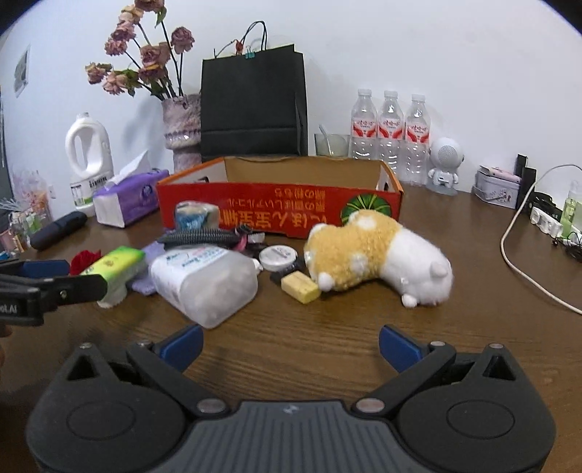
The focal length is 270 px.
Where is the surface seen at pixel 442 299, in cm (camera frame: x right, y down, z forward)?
(12.9, 3.3, 20.7)

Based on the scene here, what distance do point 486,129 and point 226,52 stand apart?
2.271 ft

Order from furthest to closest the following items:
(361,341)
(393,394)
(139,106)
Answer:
(139,106), (361,341), (393,394)

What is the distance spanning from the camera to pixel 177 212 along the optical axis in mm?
263

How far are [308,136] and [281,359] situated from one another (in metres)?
0.615

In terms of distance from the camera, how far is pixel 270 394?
15.6 centimetres

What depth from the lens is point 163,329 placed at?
205mm

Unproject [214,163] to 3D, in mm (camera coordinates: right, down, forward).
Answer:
(-154, -195, 497)

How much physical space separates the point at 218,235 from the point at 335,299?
120 mm

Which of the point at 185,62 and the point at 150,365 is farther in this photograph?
the point at 185,62

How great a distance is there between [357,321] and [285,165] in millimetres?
391

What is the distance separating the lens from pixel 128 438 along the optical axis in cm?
3.8

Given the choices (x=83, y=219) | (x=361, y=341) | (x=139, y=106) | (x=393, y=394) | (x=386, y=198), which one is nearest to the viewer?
(x=393, y=394)

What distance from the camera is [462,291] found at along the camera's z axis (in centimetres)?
23.6

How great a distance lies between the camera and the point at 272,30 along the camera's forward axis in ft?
1.689

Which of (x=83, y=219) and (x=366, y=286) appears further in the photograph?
(x=83, y=219)

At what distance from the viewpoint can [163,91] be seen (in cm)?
57.2

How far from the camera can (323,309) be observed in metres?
0.226

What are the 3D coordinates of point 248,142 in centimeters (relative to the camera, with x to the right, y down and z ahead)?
(-10.3, -28.3, 58.8)

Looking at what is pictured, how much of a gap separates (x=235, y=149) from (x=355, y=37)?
42.3 cm

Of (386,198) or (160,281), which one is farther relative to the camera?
(386,198)

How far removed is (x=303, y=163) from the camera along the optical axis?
1.649ft

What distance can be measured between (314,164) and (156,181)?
306mm
